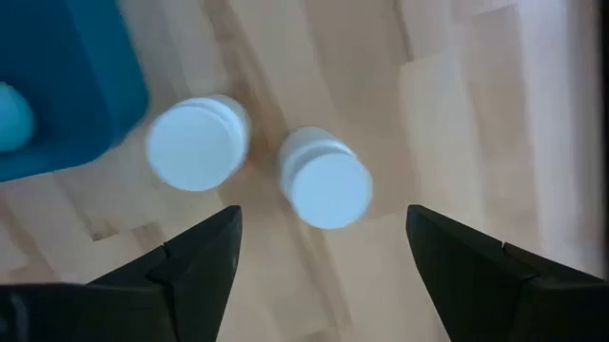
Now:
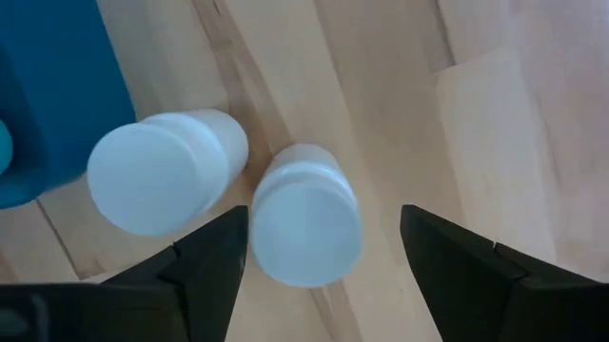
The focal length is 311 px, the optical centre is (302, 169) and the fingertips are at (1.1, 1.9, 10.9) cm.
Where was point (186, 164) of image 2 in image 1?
[225, 140]
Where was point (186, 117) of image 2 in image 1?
[214, 100]
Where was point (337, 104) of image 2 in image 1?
[322, 92]
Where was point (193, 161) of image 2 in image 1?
[230, 138]
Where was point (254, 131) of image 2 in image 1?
[254, 114]
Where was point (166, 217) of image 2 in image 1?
[207, 176]
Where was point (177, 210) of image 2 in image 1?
[216, 171]
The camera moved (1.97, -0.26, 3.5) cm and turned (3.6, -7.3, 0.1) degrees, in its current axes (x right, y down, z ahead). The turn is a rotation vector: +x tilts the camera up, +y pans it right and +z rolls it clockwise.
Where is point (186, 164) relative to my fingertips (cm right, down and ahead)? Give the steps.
Same point in image 1: (225, 140)
Lens distortion: small
Corrected for the turn = (225, 140) rotated by (-3.6, 7.3, -0.1) degrees = (266, 160)
Shift in x = 266 − 186 = 80 px
Pixels from centre = 266 − 302 = -36 px
Depth = (focal length × move right − pixels from centre × move ahead) / shift = (311 × 1.97 − (-36) × 3.5) / 80 = (612.67 − (-126)) / 80 = 738.67 / 80 = 9.2 cm
Right of the camera = (x − centre x) × depth / focal length = (186 − 302) × 9.2 / 311 = -3.4 cm
Down from the camera = (y − centre y) × depth / focal length = (164 − 169) × 9.2 / 311 = -0.1 cm
From the fingertips = (right, down, depth) − fingertips = (-3.4, -0.1, 9.2) − (1.1, 1.9, 10.9) = (-4.5, -2.0, -1.7) cm
Between the fingers? no
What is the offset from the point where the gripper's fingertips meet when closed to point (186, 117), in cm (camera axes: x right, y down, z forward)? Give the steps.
Same point in image 1: (214, 100)
Lens distortion: small
Corrected for the turn = (214, 100) rotated by (-3.6, 7.3, -0.1) degrees = (256, 122)
Shift in x = 256 − 186 = 70 px
Pixels from centre = 256 − 302 = -46 px
Depth = (focal length × move right − pixels from centre × move ahead) / shift = (311 × 1.97 − (-46) × 3.5) / 70 = (612.67 − (-161)) / 70 = 773.67 / 70 = 11.1 cm
Right of the camera = (x − centre x) × depth / focal length = (186 − 302) × 11.1 / 311 = -4.1 cm
Down from the camera = (y − centre y) × depth / focal length = (117 − 169) × 11.1 / 311 = -1.9 cm
From the fingertips = (right, down, depth) − fingertips = (-4.1, -1.9, 11.1) − (1.1, 1.9, 10.9) = (-5.2, -3.8, 0.2) cm
Between the fingers? no
